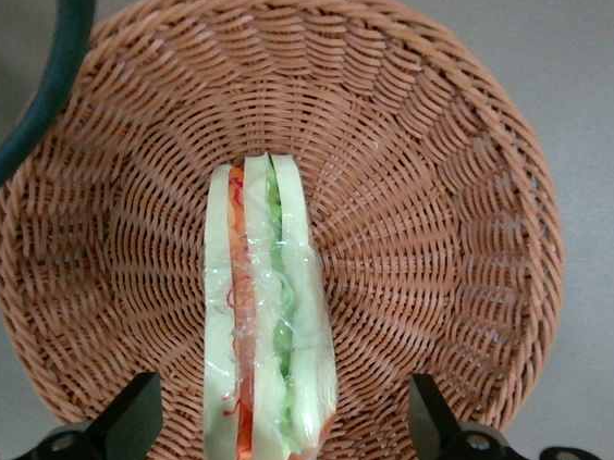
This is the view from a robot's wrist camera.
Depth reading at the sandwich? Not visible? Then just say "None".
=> Maybe 17.3cm.
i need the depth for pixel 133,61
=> Close to 21.4cm.
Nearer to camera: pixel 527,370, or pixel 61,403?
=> That's pixel 527,370.
